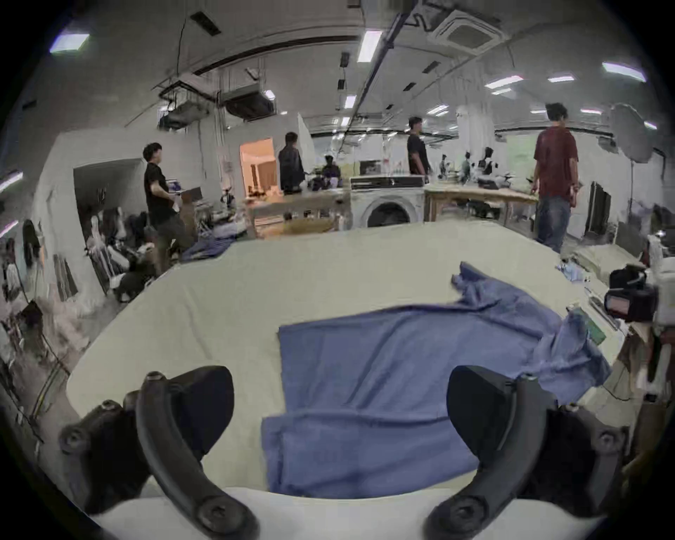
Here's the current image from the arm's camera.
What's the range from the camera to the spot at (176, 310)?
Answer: 480 millimeters
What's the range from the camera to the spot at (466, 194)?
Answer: 1345 millimeters
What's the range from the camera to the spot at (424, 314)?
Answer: 405 millimeters
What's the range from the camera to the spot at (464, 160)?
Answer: 4179 millimeters
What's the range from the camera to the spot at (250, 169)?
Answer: 5472 millimeters
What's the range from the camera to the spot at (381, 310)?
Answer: 436 millimeters
